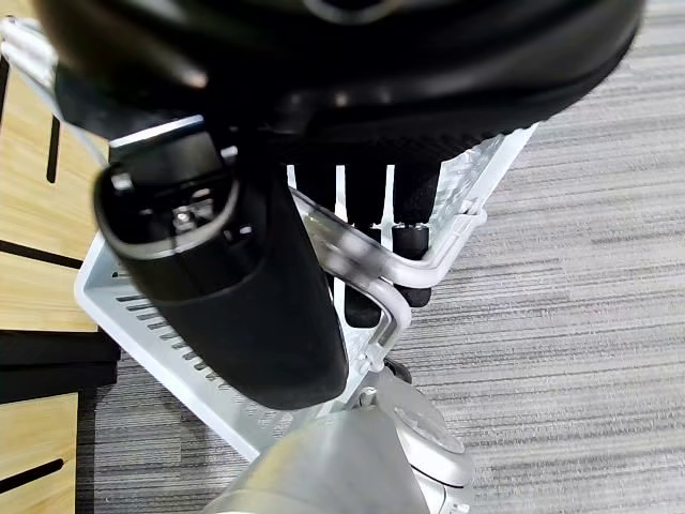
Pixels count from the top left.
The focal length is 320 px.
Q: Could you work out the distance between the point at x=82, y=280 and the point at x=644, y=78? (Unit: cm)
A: 102.4 centimeters
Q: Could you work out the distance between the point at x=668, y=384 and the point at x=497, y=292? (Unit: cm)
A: 31.0 centimeters
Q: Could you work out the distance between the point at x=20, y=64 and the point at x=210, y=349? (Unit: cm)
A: 17.6 centimeters
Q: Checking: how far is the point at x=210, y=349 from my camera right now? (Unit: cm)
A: 6.8 centimeters
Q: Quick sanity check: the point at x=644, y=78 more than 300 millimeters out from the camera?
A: yep
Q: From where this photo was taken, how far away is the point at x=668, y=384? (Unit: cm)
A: 53.5 centimeters
